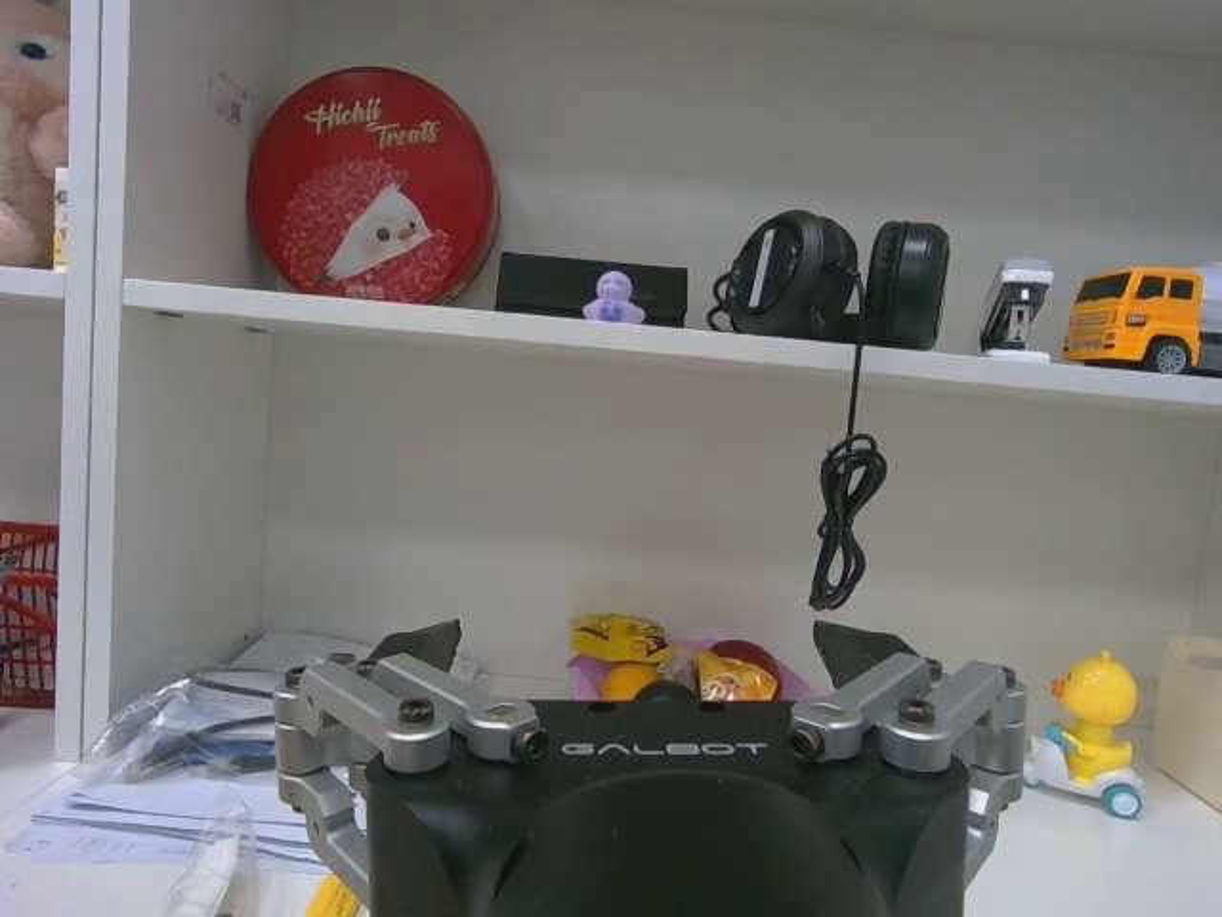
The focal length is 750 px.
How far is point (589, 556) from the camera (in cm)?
76.6
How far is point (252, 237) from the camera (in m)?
0.682
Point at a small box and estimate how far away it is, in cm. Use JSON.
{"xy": [1190, 688], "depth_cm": 64.7}
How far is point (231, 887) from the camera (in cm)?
39.4
